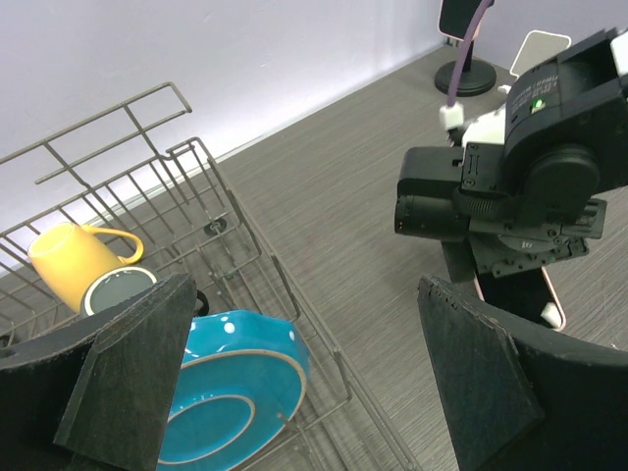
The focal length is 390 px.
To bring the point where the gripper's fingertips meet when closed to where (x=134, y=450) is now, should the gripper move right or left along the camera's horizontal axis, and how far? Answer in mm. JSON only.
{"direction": "left", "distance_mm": 43}

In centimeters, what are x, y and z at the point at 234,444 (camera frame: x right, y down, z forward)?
(-6.8, 17.5, 32.2)

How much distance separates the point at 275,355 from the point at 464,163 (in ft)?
0.622

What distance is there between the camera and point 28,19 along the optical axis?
49.5 cm

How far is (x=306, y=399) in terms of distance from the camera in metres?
0.420

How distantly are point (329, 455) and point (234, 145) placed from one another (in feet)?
1.908

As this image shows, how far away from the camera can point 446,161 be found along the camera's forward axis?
0.273 metres

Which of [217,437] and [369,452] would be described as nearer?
[217,437]

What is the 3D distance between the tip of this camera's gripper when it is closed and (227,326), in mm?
123

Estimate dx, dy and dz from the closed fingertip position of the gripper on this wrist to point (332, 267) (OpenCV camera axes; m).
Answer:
(0.027, 0.022, 0.374)

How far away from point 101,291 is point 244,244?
8.65 inches

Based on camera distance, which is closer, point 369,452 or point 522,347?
point 522,347

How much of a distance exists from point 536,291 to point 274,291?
0.987 feet

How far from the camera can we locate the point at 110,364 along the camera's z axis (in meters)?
0.087

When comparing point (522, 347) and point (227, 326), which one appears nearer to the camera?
point (522, 347)

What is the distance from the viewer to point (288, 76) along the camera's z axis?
73.8 centimetres

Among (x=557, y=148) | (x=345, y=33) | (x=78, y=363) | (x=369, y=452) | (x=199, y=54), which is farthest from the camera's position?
(x=345, y=33)

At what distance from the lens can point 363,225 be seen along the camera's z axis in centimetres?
56.0

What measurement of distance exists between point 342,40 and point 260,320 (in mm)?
658

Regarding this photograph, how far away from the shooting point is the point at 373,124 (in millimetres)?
703

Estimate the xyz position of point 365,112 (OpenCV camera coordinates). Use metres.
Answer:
(0.096, -0.238, 0.731)

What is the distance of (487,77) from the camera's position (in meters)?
0.714

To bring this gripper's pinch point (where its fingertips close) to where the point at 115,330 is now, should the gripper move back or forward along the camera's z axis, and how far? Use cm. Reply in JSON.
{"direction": "back", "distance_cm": 5.8}

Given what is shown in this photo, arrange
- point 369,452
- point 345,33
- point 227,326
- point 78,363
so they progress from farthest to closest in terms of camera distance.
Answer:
point 345,33, point 369,452, point 227,326, point 78,363

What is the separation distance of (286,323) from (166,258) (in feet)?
1.149

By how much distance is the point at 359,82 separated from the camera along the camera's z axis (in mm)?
833

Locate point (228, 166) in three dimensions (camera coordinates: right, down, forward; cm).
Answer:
(-15.7, -12.9, 69.8)
